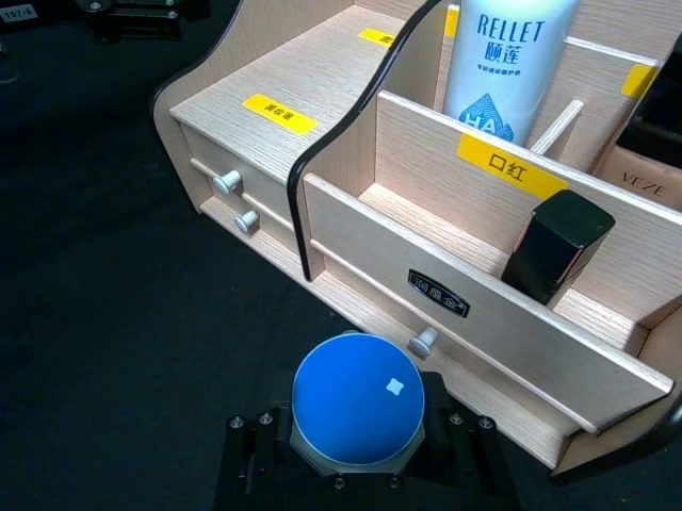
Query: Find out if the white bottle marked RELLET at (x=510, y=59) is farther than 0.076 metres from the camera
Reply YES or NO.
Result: YES
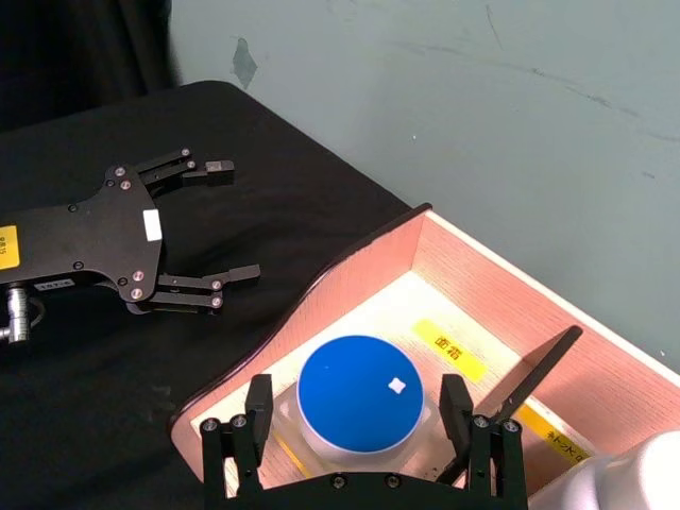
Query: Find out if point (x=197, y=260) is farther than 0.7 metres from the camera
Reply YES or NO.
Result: NO
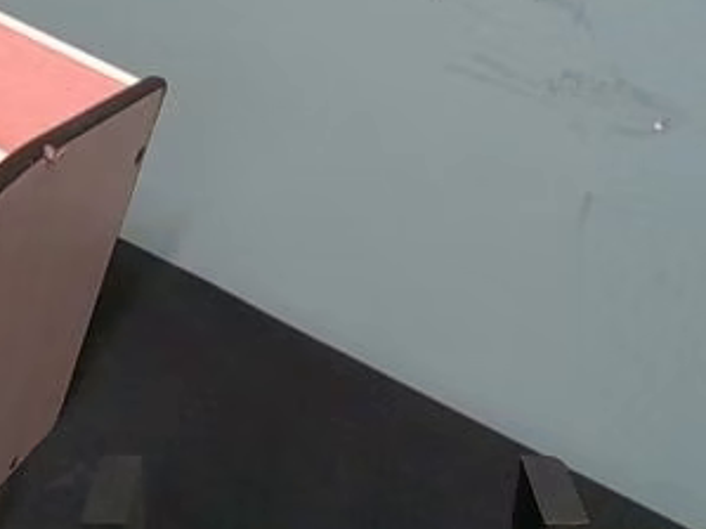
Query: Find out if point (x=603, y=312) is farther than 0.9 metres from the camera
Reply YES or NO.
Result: NO
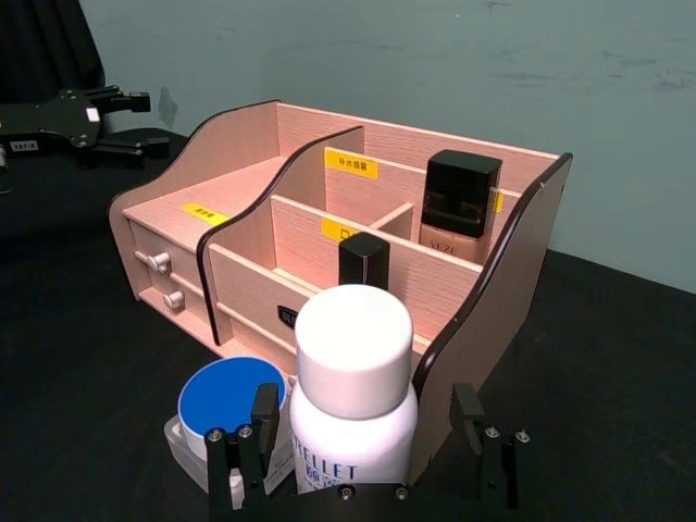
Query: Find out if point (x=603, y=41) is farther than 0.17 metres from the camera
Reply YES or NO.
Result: YES
